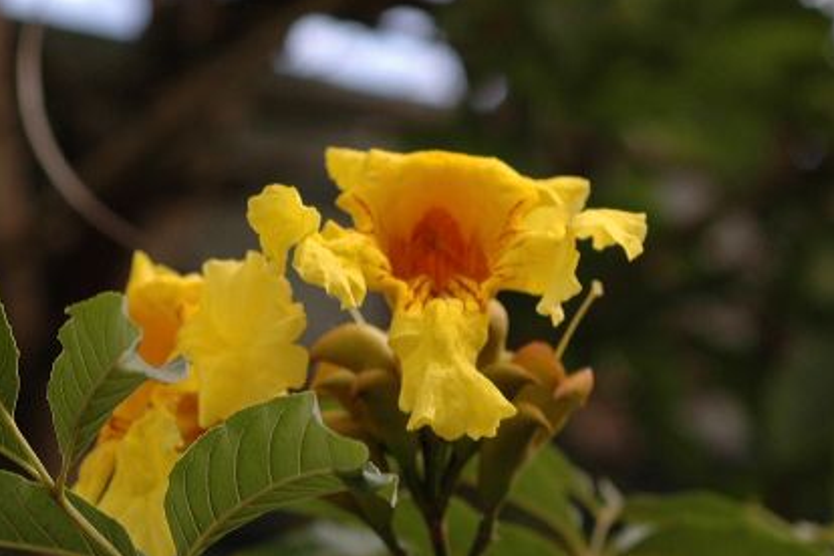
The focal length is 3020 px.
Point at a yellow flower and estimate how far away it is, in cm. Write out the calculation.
Position in the image: (448, 264)
Endpoints: (270, 244), (633, 256)
Size in the image = sqrt((633 - 270)^2 + (256 - 244)^2) = 363 px
True size: about 7.1 cm
Distance from the camera = focal length * true size / size in the image = 3020 * 7.1 / 363 = 59.1 cm
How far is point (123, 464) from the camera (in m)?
0.601
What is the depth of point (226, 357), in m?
0.576
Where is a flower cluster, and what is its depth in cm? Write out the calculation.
Position in the image: (363, 365)
Endpoints: (85, 458), (637, 212)
Size in the image = sqrt((637 - 85)^2 + (458 - 212)^2) = 604 px
True size: about 11.8 cm
Distance from the camera = focal length * true size / size in the image = 3020 * 11.8 / 604 = 59.0 cm
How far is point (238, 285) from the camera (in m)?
0.573
